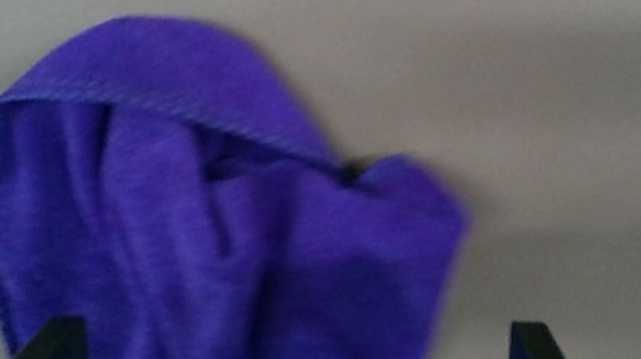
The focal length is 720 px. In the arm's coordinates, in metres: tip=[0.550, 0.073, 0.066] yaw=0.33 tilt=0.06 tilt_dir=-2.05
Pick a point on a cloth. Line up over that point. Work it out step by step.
Cloth: pixel (256, 280)
Spot straight below the gripper: (322, 250)
Offset right in the image ≈ -0.019 m
Offset up in the image ≈ -0.005 m
Image right, in the arm's axes = (cos(yaw), sin(yaw)) = (cos(0.33), sin(0.33)) = (0.946, 0.324)
Image up, in the arm's axes = (-sin(yaw), cos(yaw)) = (-0.324, 0.946)
Move = offset right · image right + offset up · image up = -0.019 · (0.946, 0.324) + (-0.005) · (-0.324, 0.946) = (-0.016, -0.011) m
New position = tip + move = (0.550, 0.073) + (-0.016, -0.011) = (0.534, 0.062) m
Length of the move = √((-0.016)² + (-0.011)²) = 0.019 m
Lined up before the move (within 0.02 m)? 0.019 < 0.02, so yes
